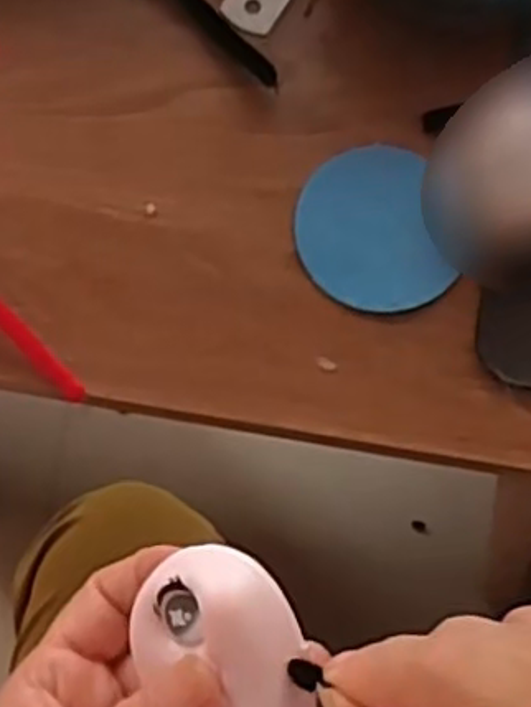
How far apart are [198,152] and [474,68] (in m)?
0.101

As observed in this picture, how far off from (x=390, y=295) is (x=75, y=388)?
0.355ft

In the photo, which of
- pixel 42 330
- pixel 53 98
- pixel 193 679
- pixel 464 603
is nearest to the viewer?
pixel 193 679

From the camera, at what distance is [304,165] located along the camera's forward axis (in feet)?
1.173

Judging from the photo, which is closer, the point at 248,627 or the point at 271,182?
the point at 248,627

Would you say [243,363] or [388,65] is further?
[388,65]

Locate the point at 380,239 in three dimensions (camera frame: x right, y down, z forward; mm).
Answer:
(38, -37, 349)

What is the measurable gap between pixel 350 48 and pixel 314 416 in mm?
133

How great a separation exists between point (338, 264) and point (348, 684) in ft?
0.516

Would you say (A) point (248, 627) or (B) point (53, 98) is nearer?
(A) point (248, 627)

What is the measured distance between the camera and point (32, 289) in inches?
13.14

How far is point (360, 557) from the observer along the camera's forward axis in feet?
3.468

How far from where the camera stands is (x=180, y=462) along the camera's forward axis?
1066mm

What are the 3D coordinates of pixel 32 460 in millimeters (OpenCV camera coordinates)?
(-242, 110, 1029)

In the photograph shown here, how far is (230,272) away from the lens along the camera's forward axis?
0.345 meters

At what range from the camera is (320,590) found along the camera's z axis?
1068 mm

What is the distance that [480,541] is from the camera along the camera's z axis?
3.424 ft

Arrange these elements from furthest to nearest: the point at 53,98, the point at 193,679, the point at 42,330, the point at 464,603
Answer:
the point at 464,603
the point at 53,98
the point at 42,330
the point at 193,679

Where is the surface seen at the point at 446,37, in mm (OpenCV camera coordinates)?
(62, -109, 376)

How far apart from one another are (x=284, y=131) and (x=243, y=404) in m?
0.098

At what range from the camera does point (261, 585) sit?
0.807 feet

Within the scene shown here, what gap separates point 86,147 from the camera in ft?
1.169

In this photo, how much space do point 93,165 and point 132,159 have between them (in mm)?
14
